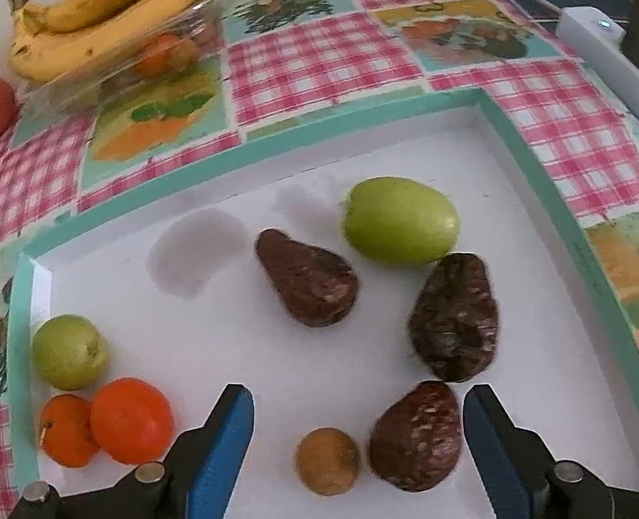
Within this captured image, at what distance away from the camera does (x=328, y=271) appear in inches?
6.52

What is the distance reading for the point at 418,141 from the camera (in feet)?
0.73

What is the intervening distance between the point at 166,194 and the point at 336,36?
184 mm

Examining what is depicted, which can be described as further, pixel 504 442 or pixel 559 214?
pixel 559 214

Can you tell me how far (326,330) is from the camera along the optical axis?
0.18 metres

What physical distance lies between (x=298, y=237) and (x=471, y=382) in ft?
0.36

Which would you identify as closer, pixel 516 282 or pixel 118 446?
pixel 118 446

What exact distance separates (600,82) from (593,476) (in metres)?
0.28

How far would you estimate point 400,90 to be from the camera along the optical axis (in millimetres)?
240

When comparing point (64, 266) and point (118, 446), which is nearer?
point (118, 446)

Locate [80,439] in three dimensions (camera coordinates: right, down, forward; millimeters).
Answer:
(-114, 81, 154)

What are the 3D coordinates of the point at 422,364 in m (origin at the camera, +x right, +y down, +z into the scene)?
(0.044, 0.045, 0.169)

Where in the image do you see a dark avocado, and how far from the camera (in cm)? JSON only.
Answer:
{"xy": [415, 435], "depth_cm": 13.2}

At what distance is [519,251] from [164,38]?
278 millimetres

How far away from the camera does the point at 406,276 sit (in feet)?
0.62

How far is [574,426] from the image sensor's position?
0.14 metres

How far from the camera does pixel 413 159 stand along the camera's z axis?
0.22m

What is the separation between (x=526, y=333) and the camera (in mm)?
167
